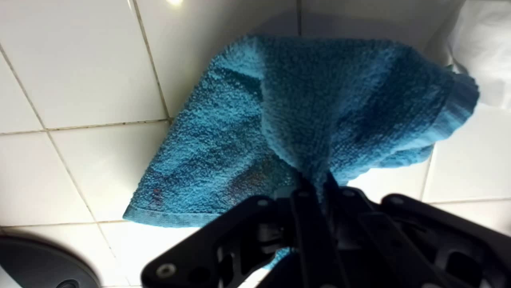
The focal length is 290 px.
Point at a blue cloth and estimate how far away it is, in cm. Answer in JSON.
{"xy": [292, 121], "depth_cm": 14.9}
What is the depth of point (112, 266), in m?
0.355
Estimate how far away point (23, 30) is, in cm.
21.3
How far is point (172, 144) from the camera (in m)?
0.200
